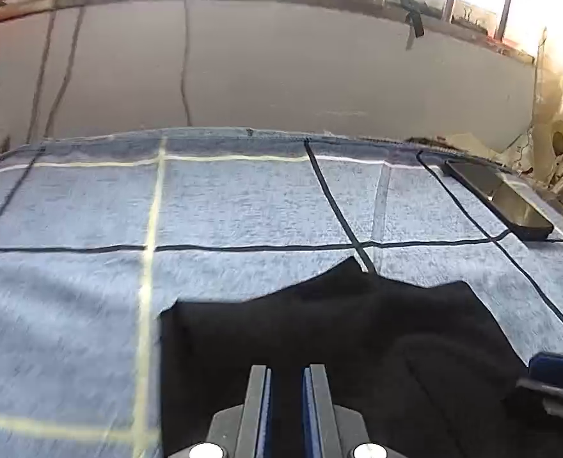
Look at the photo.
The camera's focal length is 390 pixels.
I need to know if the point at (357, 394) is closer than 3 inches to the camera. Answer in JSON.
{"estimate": false}

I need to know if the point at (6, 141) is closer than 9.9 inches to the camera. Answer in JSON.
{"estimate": false}

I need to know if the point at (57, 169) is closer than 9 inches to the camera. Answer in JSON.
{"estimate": false}

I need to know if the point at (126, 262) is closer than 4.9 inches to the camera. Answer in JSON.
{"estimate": false}

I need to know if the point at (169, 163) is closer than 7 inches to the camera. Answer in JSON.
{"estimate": false}

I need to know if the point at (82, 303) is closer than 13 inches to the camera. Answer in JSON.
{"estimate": true}

